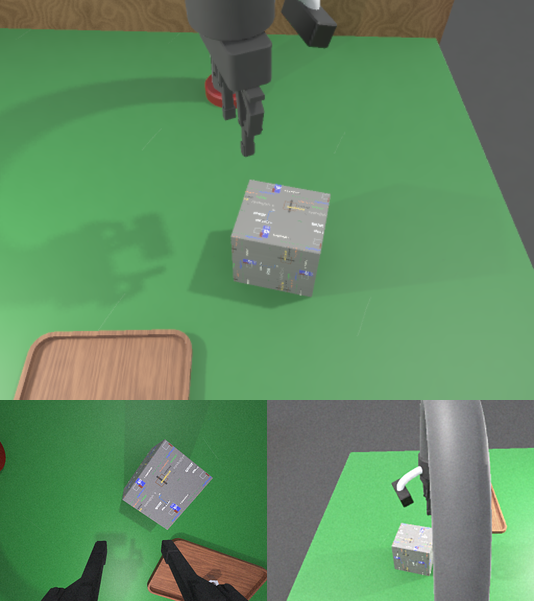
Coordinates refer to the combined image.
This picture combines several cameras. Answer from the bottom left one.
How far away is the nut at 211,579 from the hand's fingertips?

33.4 centimetres.

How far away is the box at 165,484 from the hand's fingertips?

10.7 centimetres.

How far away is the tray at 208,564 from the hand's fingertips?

32.2 centimetres.

